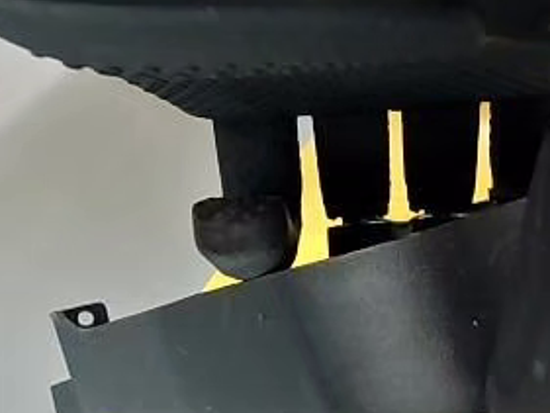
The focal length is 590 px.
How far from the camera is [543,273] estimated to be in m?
0.064

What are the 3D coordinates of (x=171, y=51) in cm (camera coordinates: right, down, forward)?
(-1.1, -1.7, 6.7)

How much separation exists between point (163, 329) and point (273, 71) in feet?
0.251

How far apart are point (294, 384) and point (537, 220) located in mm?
56

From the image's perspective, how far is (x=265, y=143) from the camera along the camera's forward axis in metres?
0.132

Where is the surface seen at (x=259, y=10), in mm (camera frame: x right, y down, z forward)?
(-1, -20, 60)

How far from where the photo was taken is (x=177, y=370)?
0.131m

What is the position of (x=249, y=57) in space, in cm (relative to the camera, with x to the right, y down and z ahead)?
(-0.3, -1.7, 6.7)

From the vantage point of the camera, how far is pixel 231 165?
13.5 centimetres

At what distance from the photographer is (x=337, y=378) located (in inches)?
3.87

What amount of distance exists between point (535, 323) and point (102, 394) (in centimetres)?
11.8

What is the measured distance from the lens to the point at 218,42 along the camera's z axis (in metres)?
0.065

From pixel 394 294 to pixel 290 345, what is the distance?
0.025 meters

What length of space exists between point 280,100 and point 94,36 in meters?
0.041

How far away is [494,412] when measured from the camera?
7.7 centimetres

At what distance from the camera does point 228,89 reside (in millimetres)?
94

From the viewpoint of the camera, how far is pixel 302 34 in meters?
0.062
